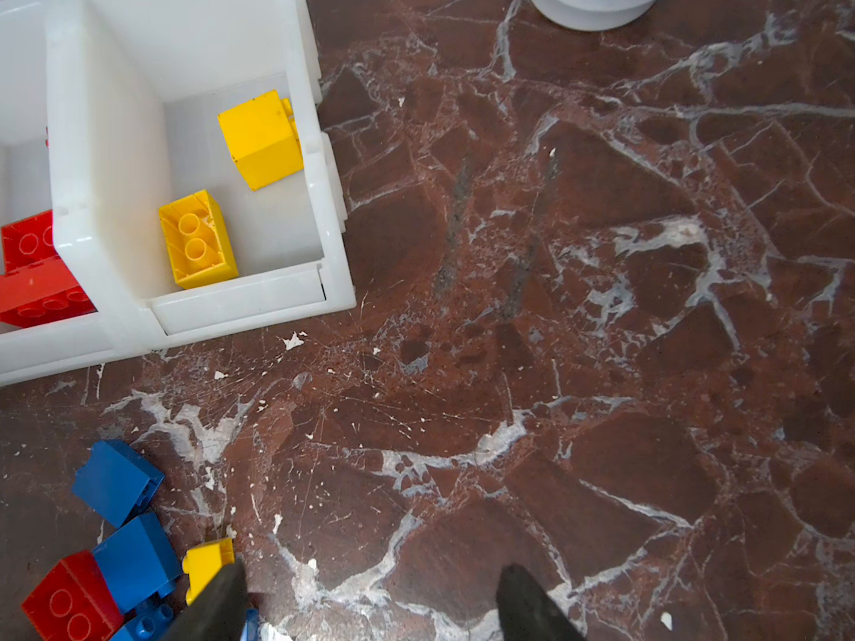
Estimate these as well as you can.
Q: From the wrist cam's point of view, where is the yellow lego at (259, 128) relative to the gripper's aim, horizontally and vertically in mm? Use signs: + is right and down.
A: [-61, -88]
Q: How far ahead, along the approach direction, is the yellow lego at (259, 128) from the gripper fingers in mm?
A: 208
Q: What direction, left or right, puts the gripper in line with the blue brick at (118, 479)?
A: left
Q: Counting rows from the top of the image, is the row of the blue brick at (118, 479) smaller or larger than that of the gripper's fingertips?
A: smaller
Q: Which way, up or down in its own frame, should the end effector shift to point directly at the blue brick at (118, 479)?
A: down
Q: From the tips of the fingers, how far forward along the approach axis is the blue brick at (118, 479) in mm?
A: 118
